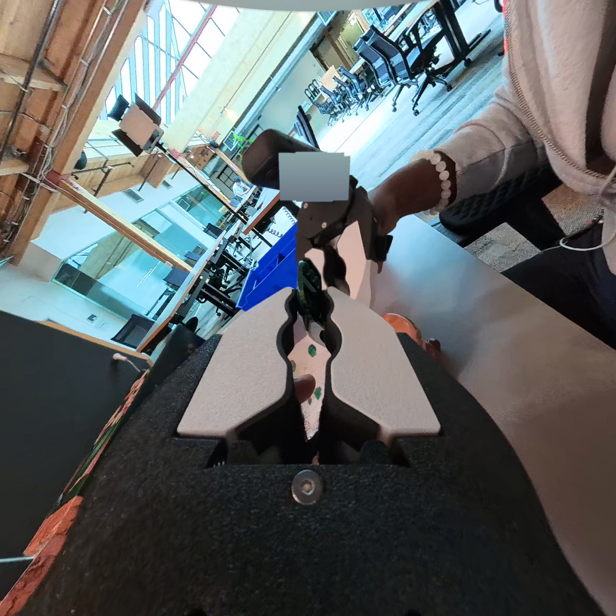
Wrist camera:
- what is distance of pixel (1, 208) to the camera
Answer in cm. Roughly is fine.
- Around 393 cm.
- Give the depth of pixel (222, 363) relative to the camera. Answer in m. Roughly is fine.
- It's roughly 0.08 m from the lens.
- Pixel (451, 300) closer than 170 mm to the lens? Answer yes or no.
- no
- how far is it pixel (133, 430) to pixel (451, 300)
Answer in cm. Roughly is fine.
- Straight line: 31 cm.
